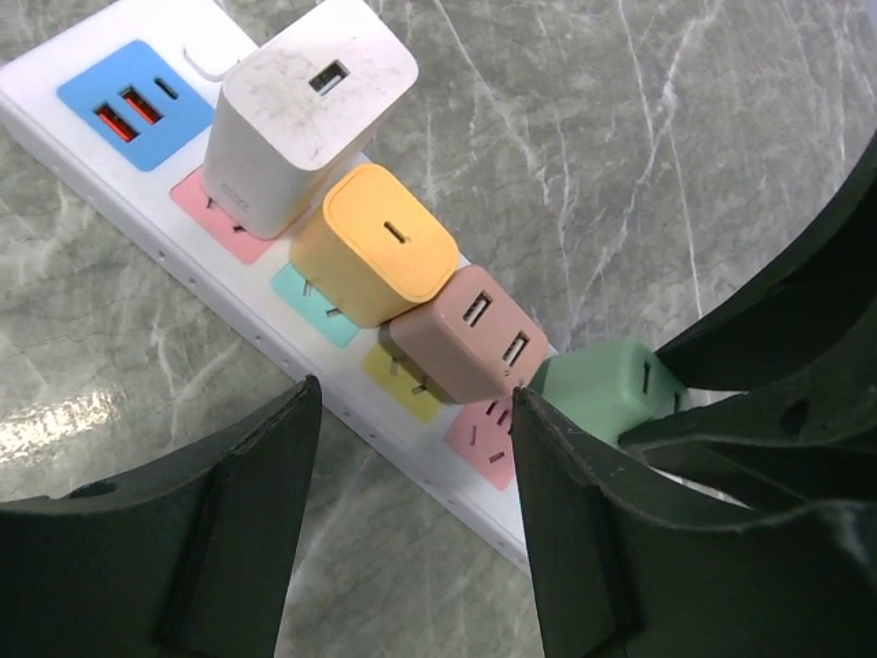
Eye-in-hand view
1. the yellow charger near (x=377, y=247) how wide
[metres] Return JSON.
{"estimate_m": 0.041}
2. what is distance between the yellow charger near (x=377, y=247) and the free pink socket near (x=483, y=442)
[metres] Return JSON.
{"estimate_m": 0.092}
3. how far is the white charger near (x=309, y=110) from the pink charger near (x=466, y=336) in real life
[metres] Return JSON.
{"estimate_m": 0.075}
